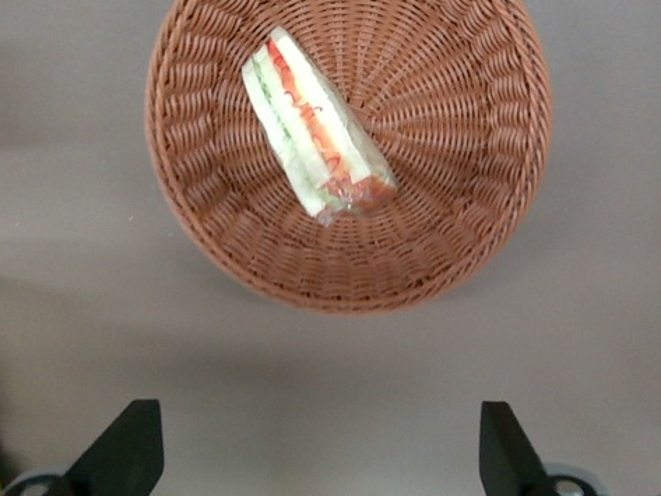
Work out whether the round brown wicker basket near x=474, y=173 or the sandwich near x=317, y=130 is the more distant one.
the round brown wicker basket
Depth estimate for the surface at x=630, y=16, please.
15.5 inches
how far past the surface at x=442, y=91 is the surface at x=217, y=291, depth-wise
3.6 inches
